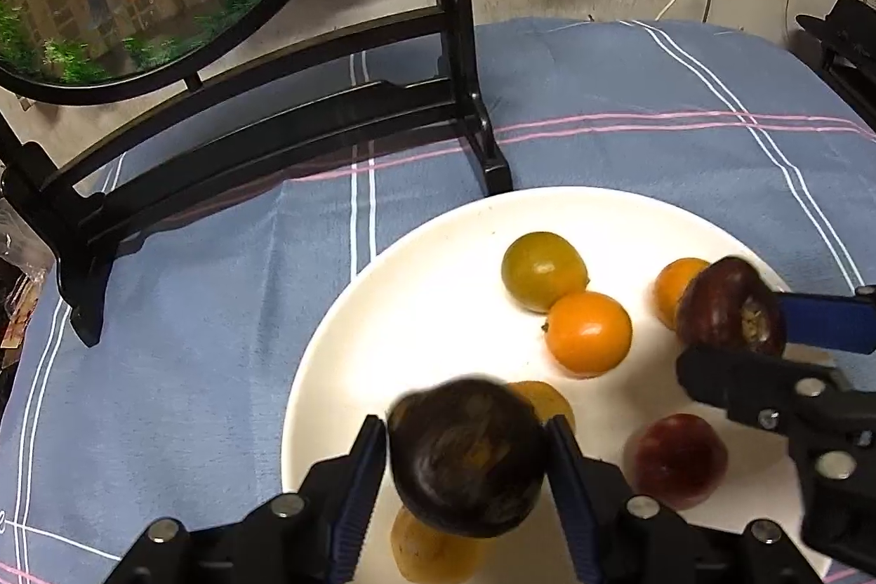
Based on this photo, what's the distance between the apple near (674, 459) and the black stand near (97, 224) in cm? Answer: Estimated: 41.9 cm.
Can I get the width of the dark brown round fruit near (468, 440) in cm? Answer: Approximately 4.0 cm.
which one is more distant the black stand near (97, 224) or the dark brown round fruit near (468, 440) Answer: That would be the black stand.
